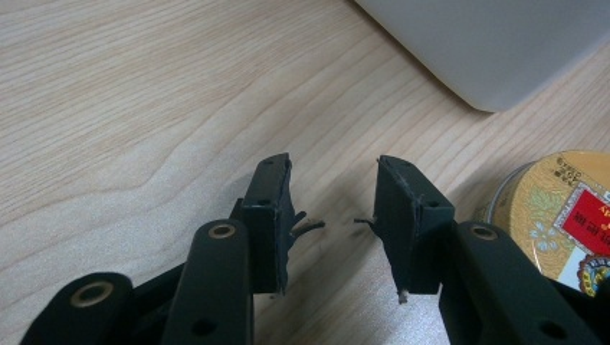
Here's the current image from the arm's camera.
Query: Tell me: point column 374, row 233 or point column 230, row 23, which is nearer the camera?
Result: point column 374, row 233
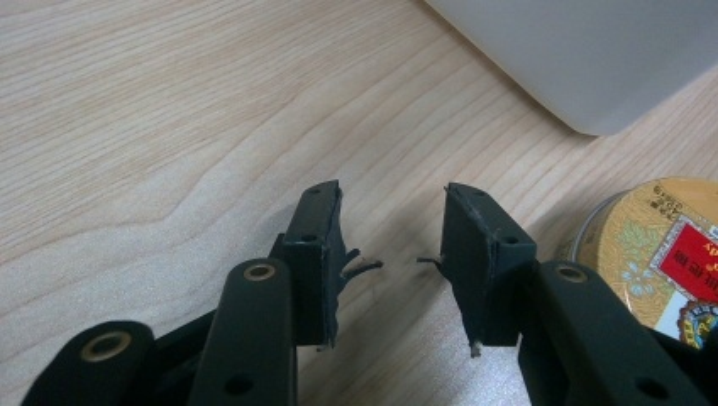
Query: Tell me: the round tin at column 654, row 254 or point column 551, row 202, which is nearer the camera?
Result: round tin at column 654, row 254
